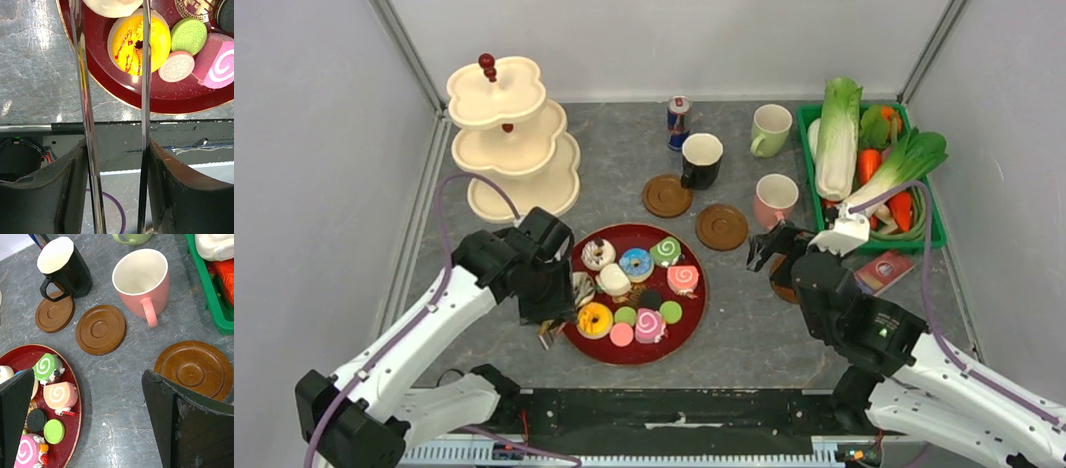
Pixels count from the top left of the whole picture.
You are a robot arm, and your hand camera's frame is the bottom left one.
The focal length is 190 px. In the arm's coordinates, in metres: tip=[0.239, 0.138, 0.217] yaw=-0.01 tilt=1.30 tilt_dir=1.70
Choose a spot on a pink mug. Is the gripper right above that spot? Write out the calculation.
Pink mug: at (142, 280)
Going straight down, the gripper lands at: (141, 402)
Gap right in the picture ≈ 0.034 m
Gap up in the picture ≈ 0.197 m
Picture right, in the arm's axes = (cos(yaw), sin(yaw)) = (cos(-0.01), sin(-0.01)) = (1.000, -0.010)
Picture up, in the arm's axes = (-sin(yaw), cos(yaw)) = (0.010, 1.000)
Move = gap right × picture right + gap up × picture up = 0.034 × (1.000, -0.010) + 0.197 × (0.010, 1.000) = (0.036, 0.197) m
Target = tip + move = (0.239, 0.138) + (0.036, 0.197) = (0.275, 0.335) m
Length of the move = √(0.036² + 0.197²) = 0.200 m
Lined up (within 0.02 m)? 0.200 ≥ 0.02, so no
